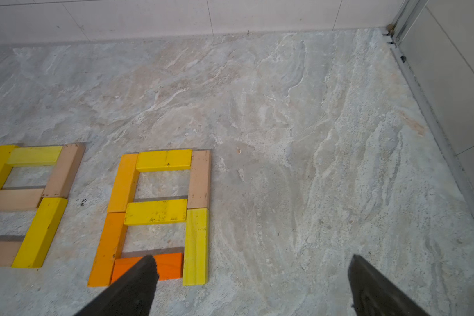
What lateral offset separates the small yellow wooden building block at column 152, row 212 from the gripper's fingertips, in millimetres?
147 mm to the left

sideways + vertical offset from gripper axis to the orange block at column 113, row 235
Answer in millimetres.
196 mm to the left / 136 mm down

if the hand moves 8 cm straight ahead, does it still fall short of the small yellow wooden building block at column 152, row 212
yes

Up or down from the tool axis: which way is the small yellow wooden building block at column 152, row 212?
down

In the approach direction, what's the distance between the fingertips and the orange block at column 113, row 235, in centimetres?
13.7 cm

